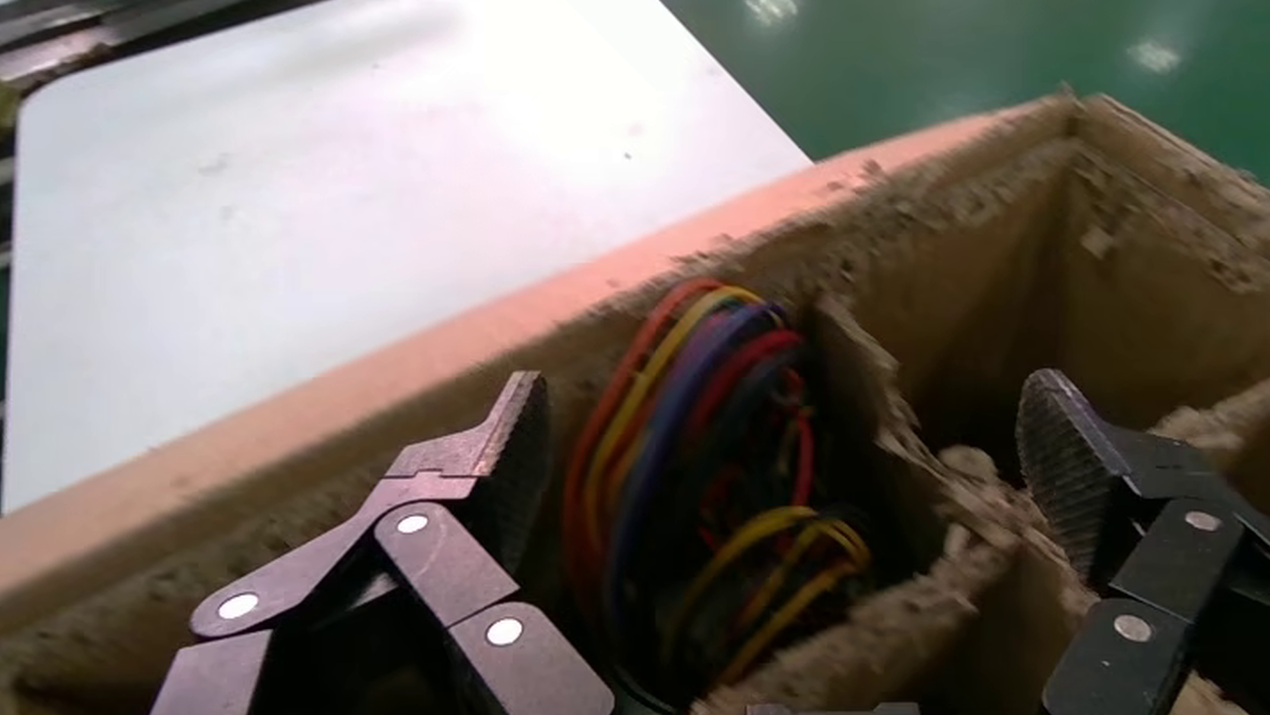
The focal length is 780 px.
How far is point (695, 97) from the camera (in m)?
0.673
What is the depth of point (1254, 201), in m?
0.195
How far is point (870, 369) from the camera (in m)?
0.192
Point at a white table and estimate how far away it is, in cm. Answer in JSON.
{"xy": [327, 188], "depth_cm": 62.7}
